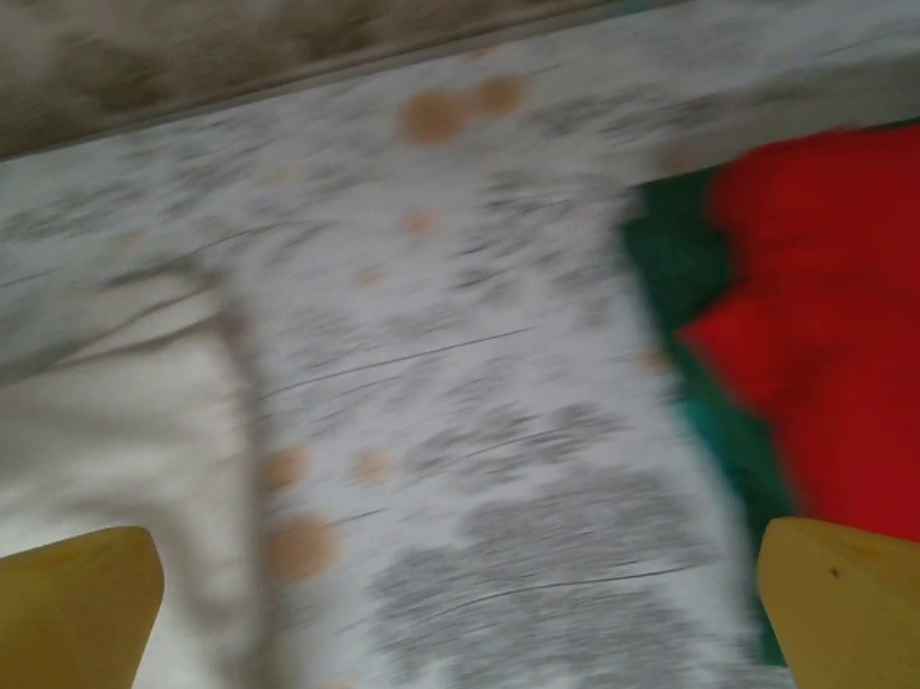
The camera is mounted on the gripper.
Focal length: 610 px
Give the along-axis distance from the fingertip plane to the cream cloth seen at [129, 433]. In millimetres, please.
Approximately 195 mm.
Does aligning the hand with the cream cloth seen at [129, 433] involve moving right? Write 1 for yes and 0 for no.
0
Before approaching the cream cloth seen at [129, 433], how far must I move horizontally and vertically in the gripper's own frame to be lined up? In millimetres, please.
Left: 171 mm, then down: 117 mm.
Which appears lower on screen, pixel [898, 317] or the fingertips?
The fingertips.
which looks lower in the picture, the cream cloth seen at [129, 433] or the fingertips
The fingertips.
